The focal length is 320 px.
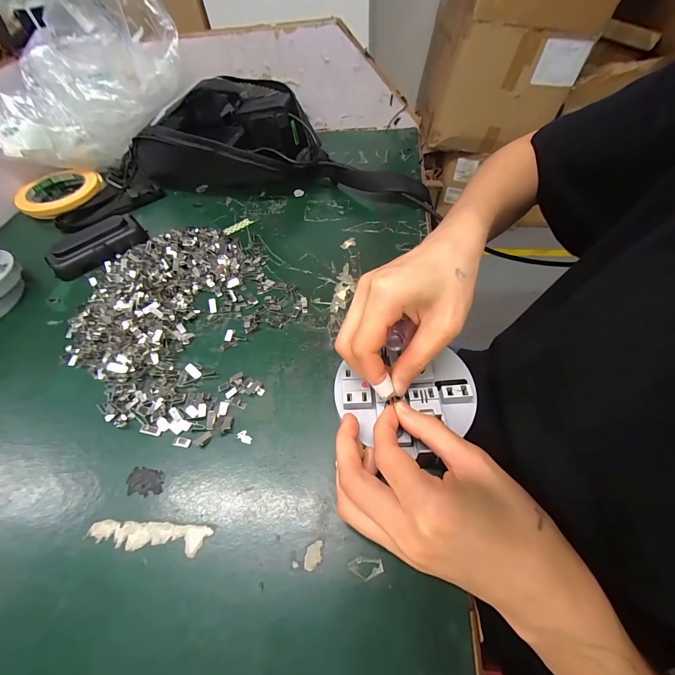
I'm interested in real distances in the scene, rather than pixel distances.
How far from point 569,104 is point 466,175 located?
396 millimetres

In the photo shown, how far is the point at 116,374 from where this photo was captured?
0.280 meters

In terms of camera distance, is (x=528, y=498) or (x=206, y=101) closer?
(x=528, y=498)

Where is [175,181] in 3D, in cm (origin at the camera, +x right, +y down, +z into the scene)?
(-23.2, -22.4, 45.8)

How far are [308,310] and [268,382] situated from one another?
0.082 metres

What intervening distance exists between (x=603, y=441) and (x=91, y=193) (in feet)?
2.121

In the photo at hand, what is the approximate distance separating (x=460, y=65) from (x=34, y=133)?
1.140 meters

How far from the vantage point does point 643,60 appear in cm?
108.7

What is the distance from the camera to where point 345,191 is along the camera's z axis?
0.426m

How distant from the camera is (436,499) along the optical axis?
0.148 meters

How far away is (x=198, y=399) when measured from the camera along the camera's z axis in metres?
0.262

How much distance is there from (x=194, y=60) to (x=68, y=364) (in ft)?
1.501

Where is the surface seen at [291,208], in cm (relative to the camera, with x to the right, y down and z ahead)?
(-6.0, -16.9, 41.7)

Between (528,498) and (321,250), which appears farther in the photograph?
(321,250)

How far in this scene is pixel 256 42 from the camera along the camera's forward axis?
45.0 cm

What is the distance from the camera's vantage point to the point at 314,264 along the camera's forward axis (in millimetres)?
353

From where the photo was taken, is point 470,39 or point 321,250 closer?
point 321,250

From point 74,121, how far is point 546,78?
1.318 m

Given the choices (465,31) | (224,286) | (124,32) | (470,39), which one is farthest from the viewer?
(465,31)

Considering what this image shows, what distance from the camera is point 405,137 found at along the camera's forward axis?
19.93 inches

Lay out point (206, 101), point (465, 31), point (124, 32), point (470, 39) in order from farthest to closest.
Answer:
point (465, 31) > point (470, 39) > point (206, 101) > point (124, 32)

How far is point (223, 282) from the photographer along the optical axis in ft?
1.115

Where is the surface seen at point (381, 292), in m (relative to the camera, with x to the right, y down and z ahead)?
(0.027, -0.027, 0.193)
